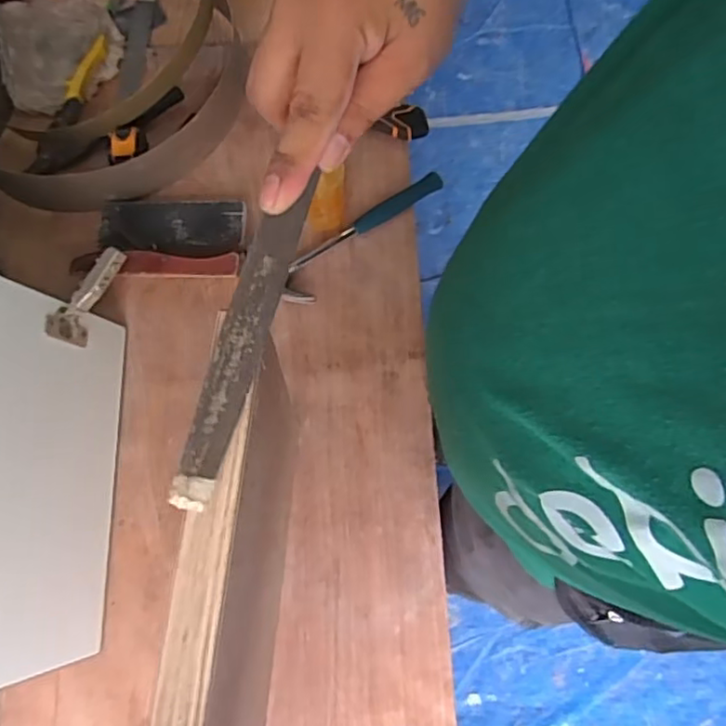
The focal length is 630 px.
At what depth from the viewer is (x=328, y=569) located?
2.272ft

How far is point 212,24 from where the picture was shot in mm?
822

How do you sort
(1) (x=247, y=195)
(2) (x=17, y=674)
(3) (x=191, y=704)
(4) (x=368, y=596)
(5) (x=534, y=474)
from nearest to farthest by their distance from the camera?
1. (3) (x=191, y=704)
2. (5) (x=534, y=474)
3. (2) (x=17, y=674)
4. (4) (x=368, y=596)
5. (1) (x=247, y=195)

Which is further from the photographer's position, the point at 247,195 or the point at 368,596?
the point at 247,195

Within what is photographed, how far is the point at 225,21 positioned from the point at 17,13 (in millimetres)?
288

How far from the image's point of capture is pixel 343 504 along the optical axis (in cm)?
71.0

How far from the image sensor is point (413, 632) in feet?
2.234

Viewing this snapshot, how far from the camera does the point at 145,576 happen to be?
2.272 feet

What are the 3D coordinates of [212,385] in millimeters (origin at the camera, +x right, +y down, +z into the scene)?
(-61, 8, 253)

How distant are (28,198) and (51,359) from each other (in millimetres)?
250

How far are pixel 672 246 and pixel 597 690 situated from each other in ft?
4.145

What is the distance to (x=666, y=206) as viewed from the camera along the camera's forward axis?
0.738 ft

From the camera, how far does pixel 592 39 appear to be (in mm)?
1541

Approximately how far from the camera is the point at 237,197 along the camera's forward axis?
2.548ft

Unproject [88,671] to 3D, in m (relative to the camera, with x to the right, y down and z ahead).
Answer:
(-0.281, 0.313, 0.670)

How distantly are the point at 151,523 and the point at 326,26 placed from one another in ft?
1.961

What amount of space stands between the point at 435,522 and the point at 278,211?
1.651 ft

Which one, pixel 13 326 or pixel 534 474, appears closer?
pixel 534 474

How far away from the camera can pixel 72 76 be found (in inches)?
30.93

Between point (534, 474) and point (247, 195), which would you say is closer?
point (534, 474)

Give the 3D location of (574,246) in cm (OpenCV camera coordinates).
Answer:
(9.1, -5.1, 26.8)

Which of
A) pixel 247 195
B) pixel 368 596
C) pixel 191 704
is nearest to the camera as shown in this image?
pixel 191 704

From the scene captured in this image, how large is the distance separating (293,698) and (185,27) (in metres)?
0.852
